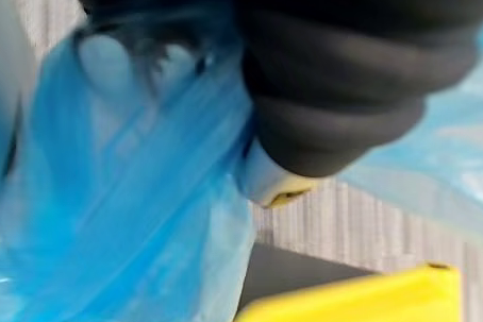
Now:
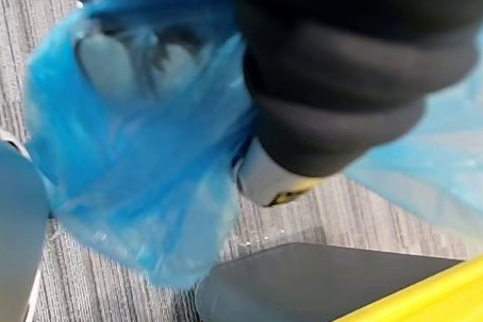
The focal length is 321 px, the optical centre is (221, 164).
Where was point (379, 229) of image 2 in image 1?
[323, 249]
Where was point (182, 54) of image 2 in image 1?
moved
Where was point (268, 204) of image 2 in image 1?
on the gripper
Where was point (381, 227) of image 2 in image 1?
[325, 248]
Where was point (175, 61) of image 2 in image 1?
moved
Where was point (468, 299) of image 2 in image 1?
[384, 305]
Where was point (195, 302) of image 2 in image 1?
hidden
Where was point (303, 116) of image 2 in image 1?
on the gripper
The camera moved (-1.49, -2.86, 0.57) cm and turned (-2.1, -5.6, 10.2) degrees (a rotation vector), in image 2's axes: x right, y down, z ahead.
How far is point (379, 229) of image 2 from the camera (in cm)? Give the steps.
Same point in image 1: (323, 249)
Lens distortion: small
Corrected for the turn = (323, 249) rotated by (2.1, 5.6, -10.2) degrees = (371, 217)
Parallax in y = 217 − 229 = -12 px
Pixels from centre = 217 − 164 = 53 px
Depth = (focal length × move down − pixels from centre × move ahead) / parallax = (321 × (-2.86) − 53 × 0.57) / (-12) = (-918.06 − 30.21) / (-12) = -948.27 / (-12) = 79.0 cm
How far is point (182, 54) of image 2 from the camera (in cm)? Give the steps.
Same point in image 1: it moved, so can't triangulate
Depth by eye ≈ 8.5 cm
